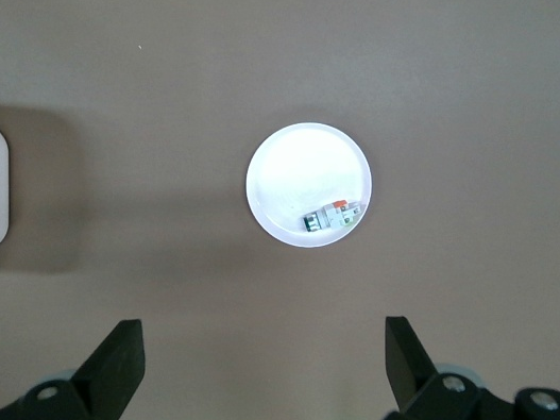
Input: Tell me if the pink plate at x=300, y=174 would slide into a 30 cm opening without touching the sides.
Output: Yes
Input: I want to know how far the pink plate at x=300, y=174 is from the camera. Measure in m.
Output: It's about 0.617 m away.
